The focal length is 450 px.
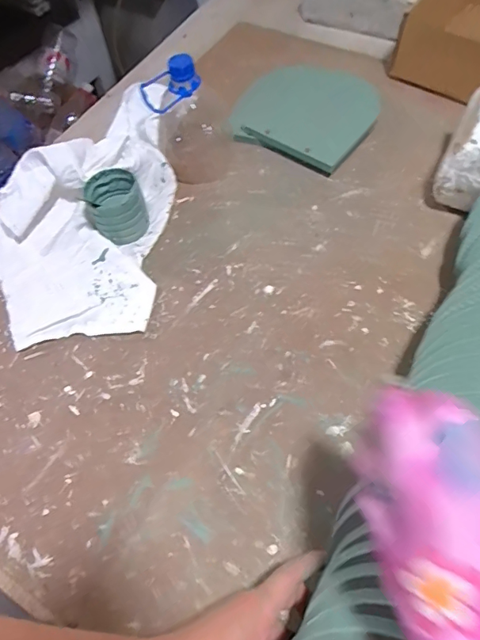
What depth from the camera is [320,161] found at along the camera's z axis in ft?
1.96

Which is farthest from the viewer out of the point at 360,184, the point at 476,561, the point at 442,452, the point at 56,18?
the point at 56,18

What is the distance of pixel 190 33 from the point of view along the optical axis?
79.5 cm

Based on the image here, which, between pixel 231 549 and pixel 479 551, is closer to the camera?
pixel 479 551

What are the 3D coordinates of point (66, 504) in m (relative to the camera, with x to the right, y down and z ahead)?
(-0.157, 0.168, 0.412)

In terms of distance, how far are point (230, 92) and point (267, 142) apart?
166 mm

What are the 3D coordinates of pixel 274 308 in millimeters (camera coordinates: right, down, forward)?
(38, -13, 505)

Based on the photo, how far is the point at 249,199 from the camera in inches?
23.00

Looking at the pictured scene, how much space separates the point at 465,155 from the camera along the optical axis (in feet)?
1.58

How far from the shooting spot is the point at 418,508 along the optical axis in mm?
210

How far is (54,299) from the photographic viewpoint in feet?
1.72

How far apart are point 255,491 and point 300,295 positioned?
21.4cm

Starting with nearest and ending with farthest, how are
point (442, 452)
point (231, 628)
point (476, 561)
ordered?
point (476, 561), point (442, 452), point (231, 628)

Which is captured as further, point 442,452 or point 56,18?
point 56,18

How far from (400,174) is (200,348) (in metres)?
0.35

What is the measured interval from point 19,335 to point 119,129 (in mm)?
298

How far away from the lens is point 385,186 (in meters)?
0.58

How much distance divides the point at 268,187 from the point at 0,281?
352mm

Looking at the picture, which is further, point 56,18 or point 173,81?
point 56,18

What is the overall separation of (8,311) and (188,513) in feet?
1.02

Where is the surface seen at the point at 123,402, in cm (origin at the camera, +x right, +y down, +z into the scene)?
(-11.7, 8.4, 46.0)

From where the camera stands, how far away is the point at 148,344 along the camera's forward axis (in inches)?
19.31

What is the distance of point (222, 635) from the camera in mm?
295
